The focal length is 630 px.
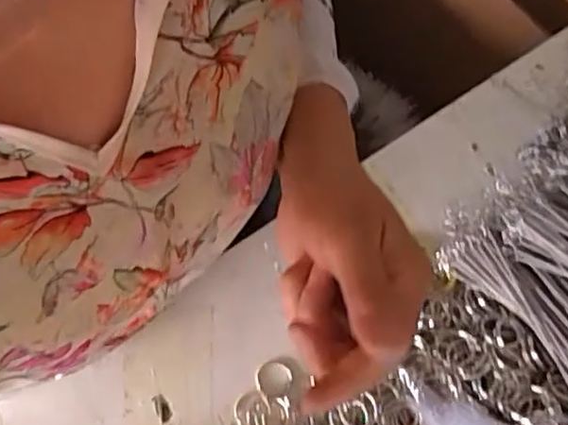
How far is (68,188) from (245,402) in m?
0.24

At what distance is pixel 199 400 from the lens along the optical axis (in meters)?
0.43

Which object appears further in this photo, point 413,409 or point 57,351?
point 413,409

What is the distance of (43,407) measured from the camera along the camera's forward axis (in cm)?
42.7

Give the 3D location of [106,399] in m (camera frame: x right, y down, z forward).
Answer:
(-0.123, 0.130, 0.430)

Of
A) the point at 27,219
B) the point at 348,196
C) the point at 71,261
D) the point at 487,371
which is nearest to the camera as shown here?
the point at 27,219

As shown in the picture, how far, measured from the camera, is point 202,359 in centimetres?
43.9

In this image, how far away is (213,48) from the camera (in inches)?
10.44

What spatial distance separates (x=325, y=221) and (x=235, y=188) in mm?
55

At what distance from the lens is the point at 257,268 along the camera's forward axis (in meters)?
0.45

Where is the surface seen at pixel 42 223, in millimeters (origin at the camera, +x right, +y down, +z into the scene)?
(-95, 4, 240)

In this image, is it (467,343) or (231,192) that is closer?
(231,192)

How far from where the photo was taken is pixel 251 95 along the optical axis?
0.30 meters

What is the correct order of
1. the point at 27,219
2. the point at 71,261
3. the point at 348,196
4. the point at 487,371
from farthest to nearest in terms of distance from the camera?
the point at 487,371, the point at 348,196, the point at 71,261, the point at 27,219

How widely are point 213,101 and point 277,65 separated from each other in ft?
0.21

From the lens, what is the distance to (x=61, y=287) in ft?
0.87

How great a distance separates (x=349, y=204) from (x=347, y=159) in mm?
36

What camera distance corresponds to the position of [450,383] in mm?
406

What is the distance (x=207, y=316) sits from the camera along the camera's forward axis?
0.45 m

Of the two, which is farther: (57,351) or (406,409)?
(406,409)

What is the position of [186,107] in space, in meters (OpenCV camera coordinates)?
(-0.041, -0.045, 0.263)

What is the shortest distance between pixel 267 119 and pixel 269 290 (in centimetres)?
16.5

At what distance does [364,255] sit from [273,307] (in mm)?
179
